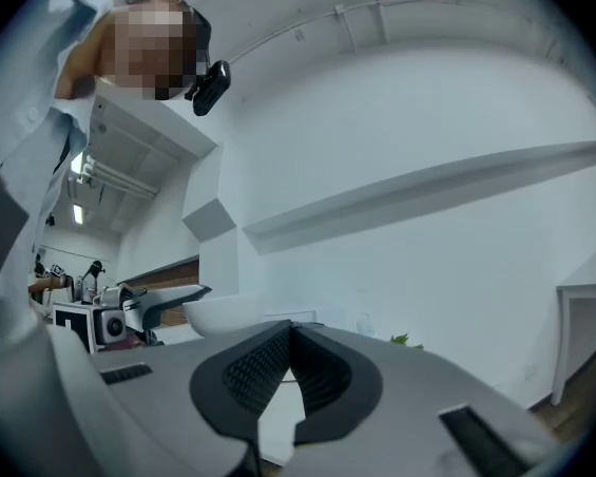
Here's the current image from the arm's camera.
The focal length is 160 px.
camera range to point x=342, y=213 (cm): 82
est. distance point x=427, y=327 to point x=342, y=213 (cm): 68
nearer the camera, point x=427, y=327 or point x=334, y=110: point x=427, y=327
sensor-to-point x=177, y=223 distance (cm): 138
